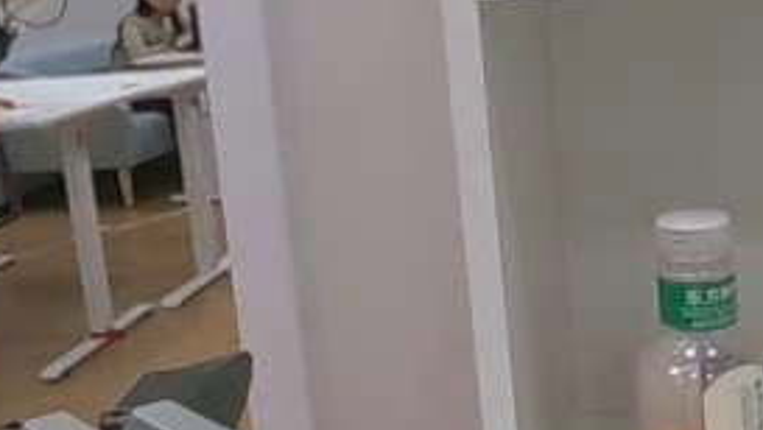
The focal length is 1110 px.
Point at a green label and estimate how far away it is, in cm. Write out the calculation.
Position in the image: (694, 308)
Edges: (660, 304), (736, 304)
Size in pixels = 736 − 660 = 76 px
Actual size ≈ 3.9 cm
Depth = focal length × actual size ÷ size in pixels = 1110 × 3.9 ÷ 76 = 57.0 cm
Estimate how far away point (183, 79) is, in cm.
383.2
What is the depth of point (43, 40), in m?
4.767
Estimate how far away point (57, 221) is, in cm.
490.5
